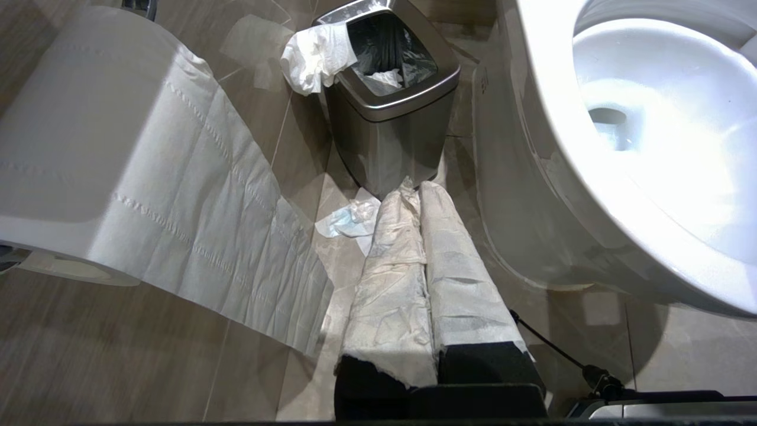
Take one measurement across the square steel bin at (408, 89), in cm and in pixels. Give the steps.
True span ≈ 22.7 cm
Endpoints: (327, 109), (458, 77)
Span in the image = √((458 - 327)² + (109 - 77)²) = 135 px
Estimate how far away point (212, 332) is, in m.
0.410
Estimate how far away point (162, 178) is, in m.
0.164
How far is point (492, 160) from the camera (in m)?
0.770
